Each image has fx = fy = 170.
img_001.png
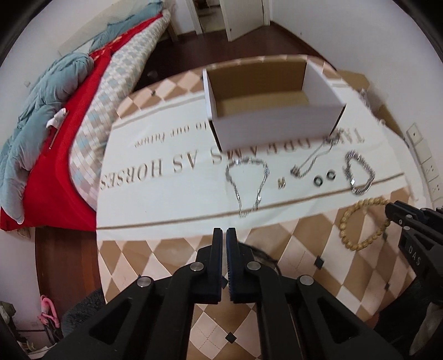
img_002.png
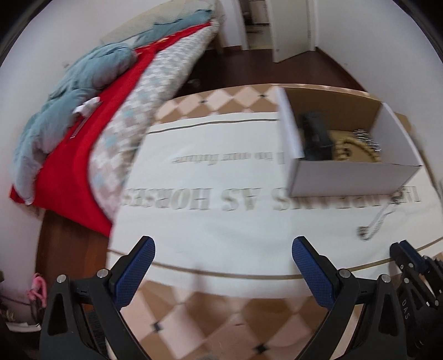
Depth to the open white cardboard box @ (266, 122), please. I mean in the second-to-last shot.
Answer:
approx. 189 mm
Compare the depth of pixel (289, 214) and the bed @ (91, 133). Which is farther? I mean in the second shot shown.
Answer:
the bed @ (91, 133)
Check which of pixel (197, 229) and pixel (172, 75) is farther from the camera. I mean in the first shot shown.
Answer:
pixel (172, 75)
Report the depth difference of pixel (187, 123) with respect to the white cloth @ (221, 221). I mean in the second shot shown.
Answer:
approx. 99 mm
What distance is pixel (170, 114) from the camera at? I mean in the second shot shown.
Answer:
approx. 319 mm
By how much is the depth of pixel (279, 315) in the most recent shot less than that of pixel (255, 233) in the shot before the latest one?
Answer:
69 mm
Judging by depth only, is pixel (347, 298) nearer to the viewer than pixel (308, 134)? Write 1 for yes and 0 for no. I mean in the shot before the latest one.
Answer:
1
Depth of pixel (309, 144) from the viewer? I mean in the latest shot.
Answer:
approx. 187 mm
